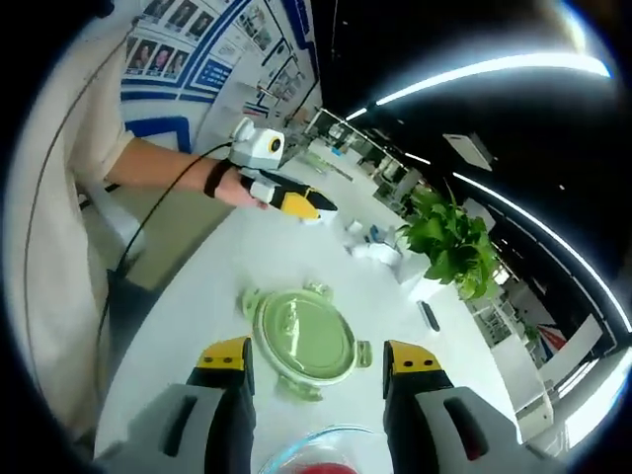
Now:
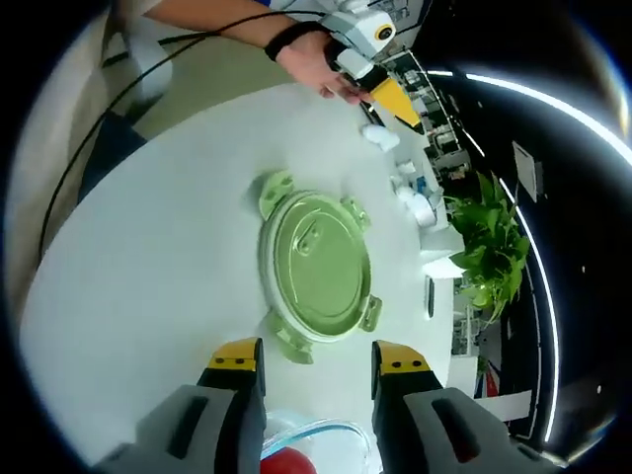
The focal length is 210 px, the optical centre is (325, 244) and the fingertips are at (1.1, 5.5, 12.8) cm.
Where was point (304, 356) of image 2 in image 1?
[314, 396]
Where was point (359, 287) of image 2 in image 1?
[345, 338]
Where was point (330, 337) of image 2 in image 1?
[333, 379]
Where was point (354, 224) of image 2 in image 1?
[319, 298]
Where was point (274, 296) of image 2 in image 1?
[277, 366]
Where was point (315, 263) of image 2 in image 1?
[300, 335]
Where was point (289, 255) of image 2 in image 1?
[278, 337]
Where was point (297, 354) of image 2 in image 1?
[308, 396]
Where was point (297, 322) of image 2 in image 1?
[301, 376]
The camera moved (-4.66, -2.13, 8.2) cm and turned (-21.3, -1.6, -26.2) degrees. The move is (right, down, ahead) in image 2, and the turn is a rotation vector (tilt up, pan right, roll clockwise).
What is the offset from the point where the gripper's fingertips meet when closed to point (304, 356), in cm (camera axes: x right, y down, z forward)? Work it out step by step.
Match in image 1: (314, 396)
Lens distortion: too large to triangulate
Depth by eye ≈ 15.8 cm
Right of the camera ≈ -1.8 cm
Down from the camera ≈ 9.5 cm
From the fingertips = (right, down, depth) − fingertips = (-1.8, 9.5, 15.8) − (1.1, 5.5, 12.8) = (-2.9, 4.0, 3.0) cm
Would the fingertips close on that exact spot? no
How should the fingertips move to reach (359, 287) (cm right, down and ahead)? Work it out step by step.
Match in image 1: (345, 338)
Lens distortion: too large to triangulate
Depth by eye ≈ 25.7 cm
Right of the camera ≈ 4.3 cm
Down from the camera ≈ 5.5 cm
From the fingertips = (right, down, depth) − fingertips = (4.3, 5.5, 25.7) − (1.1, 5.5, 12.8) = (3.2, 0.0, 12.9) cm
Would the fingertips close on that exact spot? no
